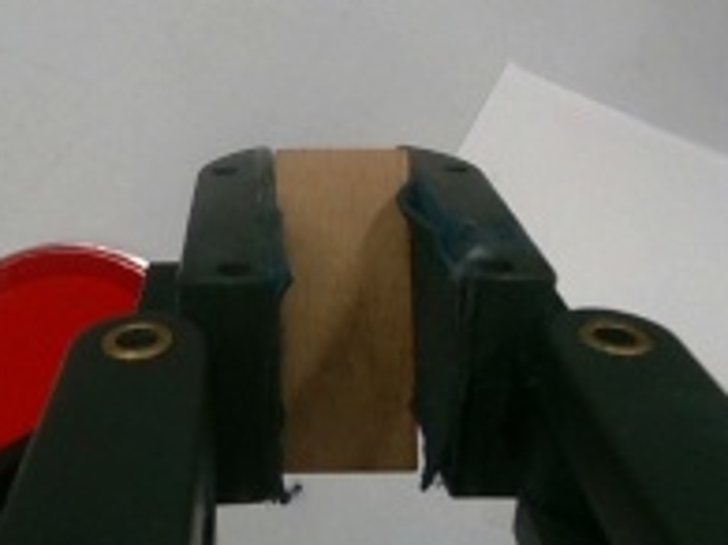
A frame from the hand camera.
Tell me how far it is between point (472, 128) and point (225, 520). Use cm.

13.0 centimetres

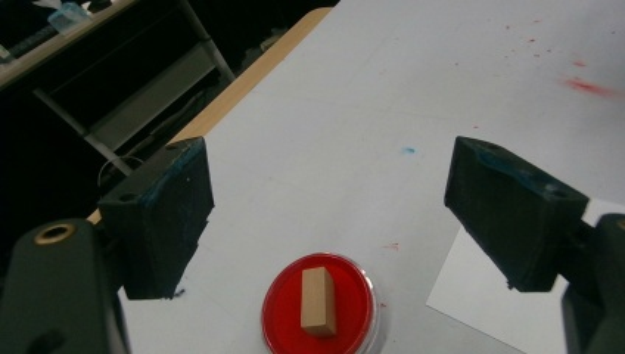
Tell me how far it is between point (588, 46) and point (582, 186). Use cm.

16.4 centimetres

